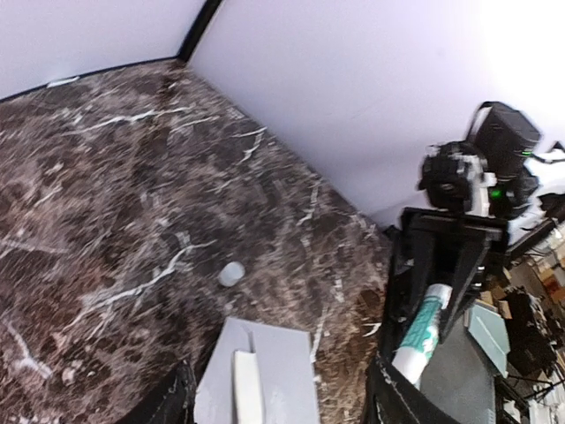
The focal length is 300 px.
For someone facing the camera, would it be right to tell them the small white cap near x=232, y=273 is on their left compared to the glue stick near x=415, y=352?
No.

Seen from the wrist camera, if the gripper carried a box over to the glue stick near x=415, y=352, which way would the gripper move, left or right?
Right.

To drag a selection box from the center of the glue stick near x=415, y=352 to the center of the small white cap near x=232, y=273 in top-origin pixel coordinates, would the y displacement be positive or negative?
Negative.

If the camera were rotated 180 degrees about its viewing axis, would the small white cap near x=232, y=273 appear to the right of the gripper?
Yes.

